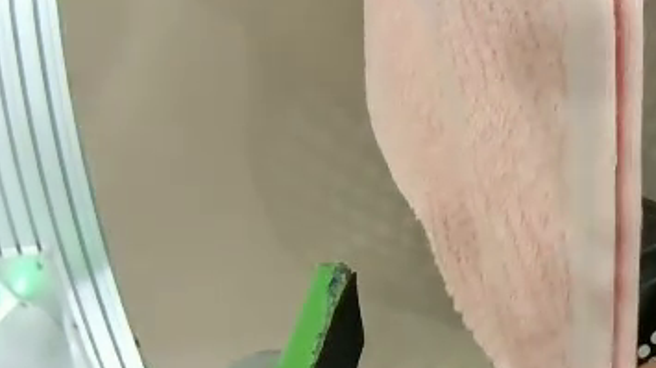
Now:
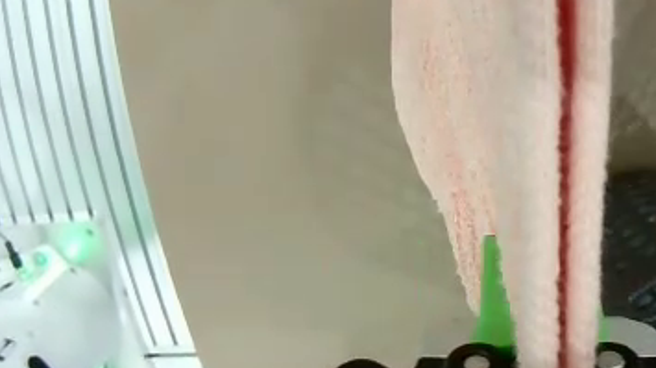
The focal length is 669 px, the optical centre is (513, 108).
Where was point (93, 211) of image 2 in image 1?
[41, 245]
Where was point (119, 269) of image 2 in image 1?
[69, 303]
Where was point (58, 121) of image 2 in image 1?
[5, 154]
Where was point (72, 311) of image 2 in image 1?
[26, 345]
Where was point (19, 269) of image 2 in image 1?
out of view
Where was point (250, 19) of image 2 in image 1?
[202, 49]
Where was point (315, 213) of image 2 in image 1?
[266, 237]
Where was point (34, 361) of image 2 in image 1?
out of view
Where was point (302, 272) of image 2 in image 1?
[255, 295]
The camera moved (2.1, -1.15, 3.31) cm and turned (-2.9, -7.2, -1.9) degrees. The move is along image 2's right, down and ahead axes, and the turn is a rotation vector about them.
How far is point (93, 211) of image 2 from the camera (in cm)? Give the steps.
In image 1: (41, 245)
Lens distortion: too large to triangulate
Depth: about 65.3 cm
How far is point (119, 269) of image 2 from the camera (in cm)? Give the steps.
In image 1: (69, 303)
Lens distortion: too large to triangulate
Depth: about 67.5 cm
